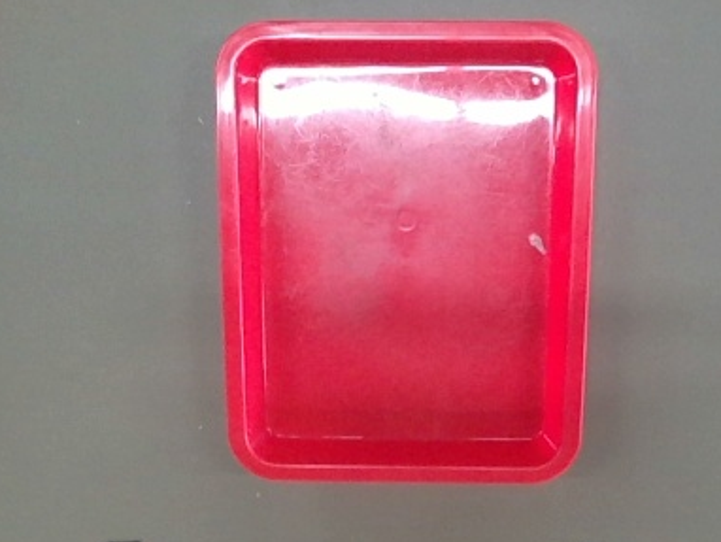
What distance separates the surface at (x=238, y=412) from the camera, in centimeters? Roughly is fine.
55 cm

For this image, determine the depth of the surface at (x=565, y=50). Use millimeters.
499 mm

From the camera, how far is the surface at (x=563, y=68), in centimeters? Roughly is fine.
51 cm

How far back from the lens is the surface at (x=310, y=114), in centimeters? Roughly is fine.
55 cm

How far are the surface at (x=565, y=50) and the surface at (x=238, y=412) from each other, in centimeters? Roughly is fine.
35 cm

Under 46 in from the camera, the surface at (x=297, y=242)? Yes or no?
yes

